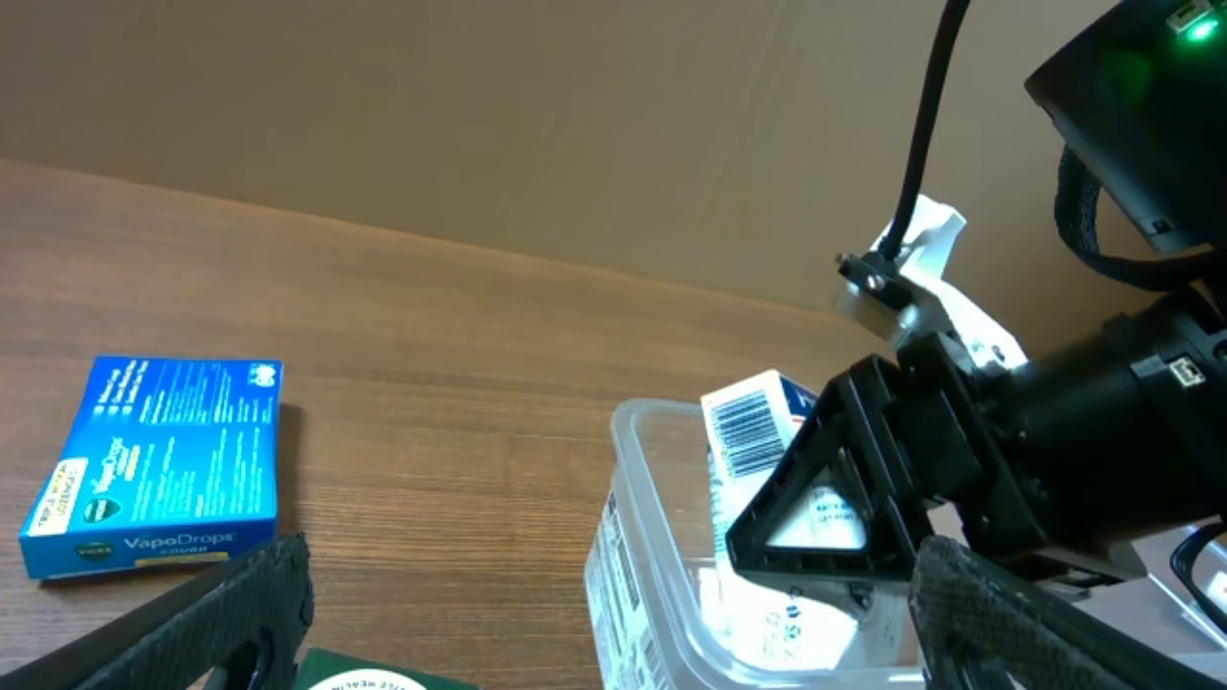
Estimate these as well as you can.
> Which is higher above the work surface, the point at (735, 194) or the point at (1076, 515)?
The one that's higher is the point at (1076, 515).
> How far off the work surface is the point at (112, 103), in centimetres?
Relative to the work surface, the height of the point at (112, 103) is 6.3 cm.
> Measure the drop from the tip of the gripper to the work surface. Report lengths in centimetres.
To bring its tips level with the work surface, the hand must descend 17.6 cm.
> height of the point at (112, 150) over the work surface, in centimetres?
Measured up from the work surface, the point at (112, 150) is at 2.3 cm.
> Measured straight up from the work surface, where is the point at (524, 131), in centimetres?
The point at (524, 131) is 11.9 cm above the work surface.
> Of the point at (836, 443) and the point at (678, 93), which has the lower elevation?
Of the point at (836, 443) and the point at (678, 93), the point at (836, 443) is lower.
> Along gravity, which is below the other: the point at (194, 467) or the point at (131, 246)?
The one that's lower is the point at (131, 246).
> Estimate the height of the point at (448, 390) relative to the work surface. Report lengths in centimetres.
The point at (448, 390) is 0.0 cm above the work surface.
